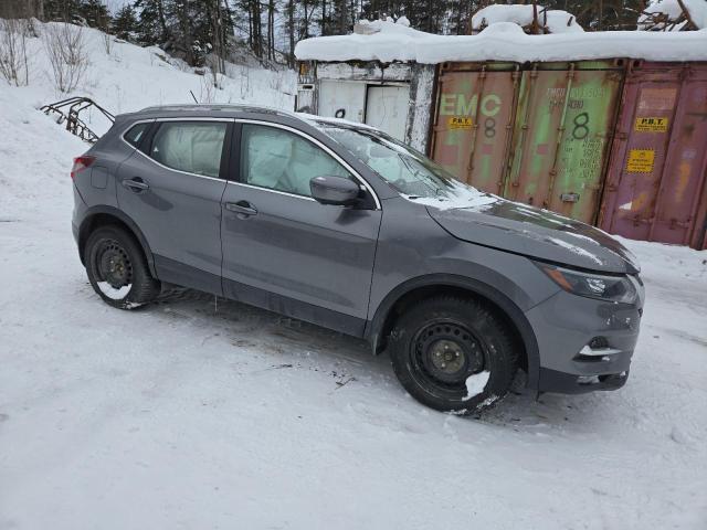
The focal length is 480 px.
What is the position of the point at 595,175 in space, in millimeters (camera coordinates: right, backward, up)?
(3578, -7070, 1329)

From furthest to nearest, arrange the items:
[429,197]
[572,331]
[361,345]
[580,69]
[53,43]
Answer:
[53,43] → [580,69] → [361,345] → [429,197] → [572,331]

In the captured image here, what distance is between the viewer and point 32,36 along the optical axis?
1859 centimetres

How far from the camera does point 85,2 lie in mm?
30031

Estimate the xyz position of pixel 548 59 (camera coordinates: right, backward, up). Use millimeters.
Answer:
(2842, -6984, 3003)

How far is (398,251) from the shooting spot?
286 cm

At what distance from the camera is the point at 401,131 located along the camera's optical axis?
27.3 ft

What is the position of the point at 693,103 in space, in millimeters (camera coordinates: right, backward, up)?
(4537, -6398, 2161)

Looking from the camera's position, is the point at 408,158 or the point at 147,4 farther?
the point at 147,4

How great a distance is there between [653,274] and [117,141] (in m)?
6.32

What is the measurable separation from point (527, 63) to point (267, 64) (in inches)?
1176

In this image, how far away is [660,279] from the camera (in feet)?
19.8

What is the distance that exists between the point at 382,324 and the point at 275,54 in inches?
1578

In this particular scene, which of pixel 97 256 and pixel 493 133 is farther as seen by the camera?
pixel 493 133

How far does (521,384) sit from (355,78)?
658cm

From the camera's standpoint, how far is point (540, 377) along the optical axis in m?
2.62

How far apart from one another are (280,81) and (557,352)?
2766 cm

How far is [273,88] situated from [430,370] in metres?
25.3

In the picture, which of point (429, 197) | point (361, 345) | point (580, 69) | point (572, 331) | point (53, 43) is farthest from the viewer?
point (53, 43)

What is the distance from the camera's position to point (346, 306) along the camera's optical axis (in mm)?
3066

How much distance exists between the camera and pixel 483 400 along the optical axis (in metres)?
2.78

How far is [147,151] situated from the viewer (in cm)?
381

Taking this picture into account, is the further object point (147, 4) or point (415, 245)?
point (147, 4)
